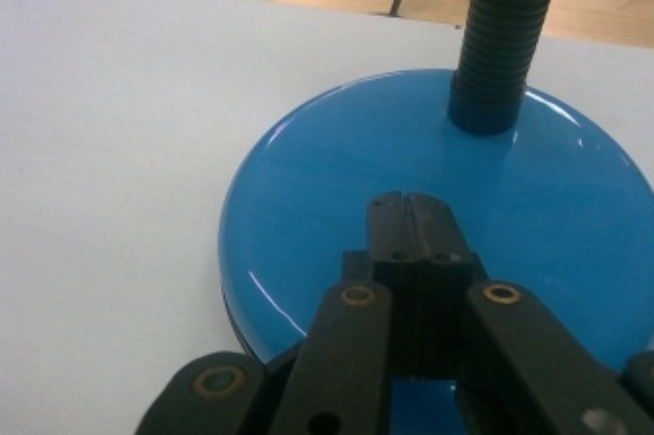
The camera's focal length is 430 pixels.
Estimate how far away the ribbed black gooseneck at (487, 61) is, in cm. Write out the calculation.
Physical size ≈ 2.1 cm
Opposite edges: (461, 56), (526, 70)
Apparent size = √((526 − 461)² + (70 − 56)²) = 66 px
Depth = focal length × physical size / apparent size = 430 × 2.1 / 66 = 13.7 cm
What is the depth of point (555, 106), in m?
0.157
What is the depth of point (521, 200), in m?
0.131
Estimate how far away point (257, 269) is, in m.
0.119
